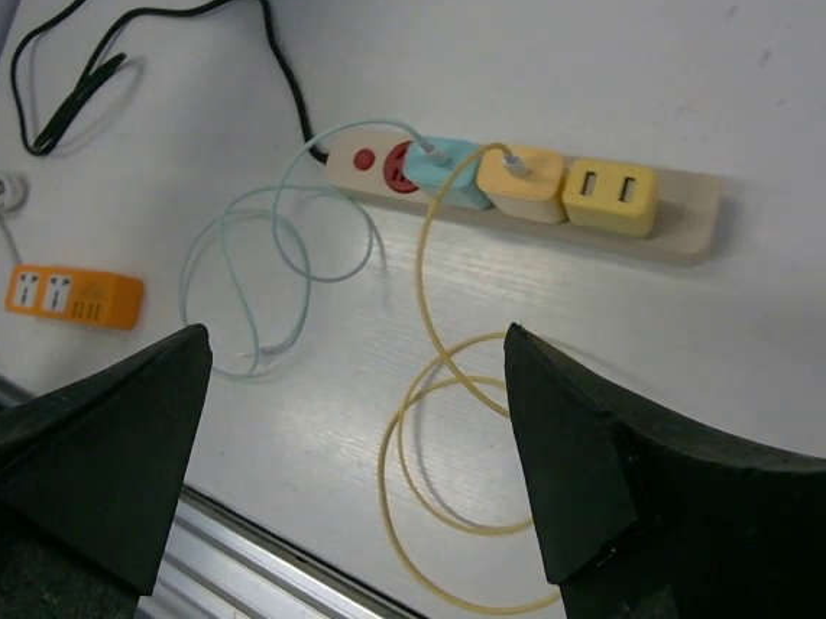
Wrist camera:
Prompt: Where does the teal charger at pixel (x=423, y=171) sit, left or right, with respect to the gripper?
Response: I'm going with right.

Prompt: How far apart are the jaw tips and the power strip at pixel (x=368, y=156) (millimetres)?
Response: The gap is 266 millimetres.

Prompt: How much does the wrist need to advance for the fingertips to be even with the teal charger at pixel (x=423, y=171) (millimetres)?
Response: Approx. 166 millimetres.

